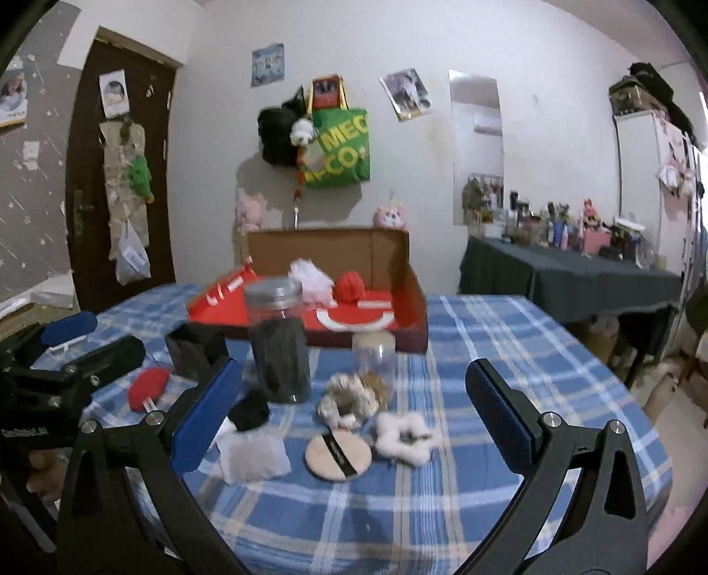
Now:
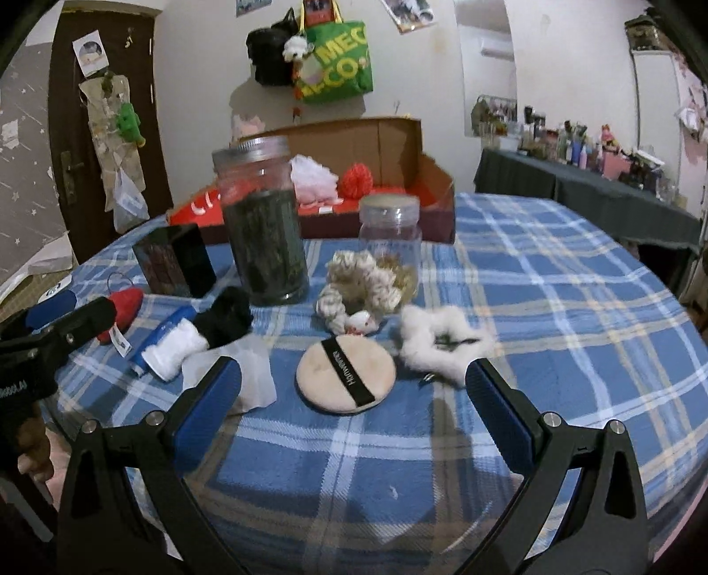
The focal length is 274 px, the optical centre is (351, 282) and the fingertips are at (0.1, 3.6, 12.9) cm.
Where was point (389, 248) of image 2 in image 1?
[372, 368]
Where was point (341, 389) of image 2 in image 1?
[335, 466]
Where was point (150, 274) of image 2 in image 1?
[178, 360]
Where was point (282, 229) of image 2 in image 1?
[295, 352]
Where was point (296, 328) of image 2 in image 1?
[302, 422]
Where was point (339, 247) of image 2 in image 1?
[335, 365]
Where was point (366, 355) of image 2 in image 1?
[352, 445]
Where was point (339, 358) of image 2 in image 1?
[334, 446]
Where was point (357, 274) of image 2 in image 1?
[349, 392]
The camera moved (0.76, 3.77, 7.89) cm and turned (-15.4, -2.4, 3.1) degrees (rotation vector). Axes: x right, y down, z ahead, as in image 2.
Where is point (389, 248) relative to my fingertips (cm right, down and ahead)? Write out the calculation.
Match in image 1: (372, 368)
Lens distortion: too large to triangulate
Estimated depth ≈ 17.3 cm
Right of the camera = (x − centre x) × depth / focal length = (389 − 351) × 17.3 / 274 = 2.4 cm
Down from the camera = (y − centre y) × depth / focal length = (248 − 282) × 17.3 / 274 = -2.1 cm
Offset = (right, down, depth) − fingertips = (2.4, -2.1, 17.3) − (0.1, 3.6, 12.9) = (2.3, -5.7, 4.4) cm
Between the fingers? no
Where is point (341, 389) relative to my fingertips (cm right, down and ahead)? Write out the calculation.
Match in image 1: (335, 466)
Lens distortion: too large to triangulate
Estimated depth ≈ 13.1 cm
Right of the camera ≈ -0.5 cm
Down from the camera ≈ 5.4 cm
Offset = (right, down, depth) − fingertips = (-0.5, 5.4, 13.1) − (0.1, 3.6, 12.9) = (-0.6, 1.8, 0.2) cm
Between the fingers? maybe
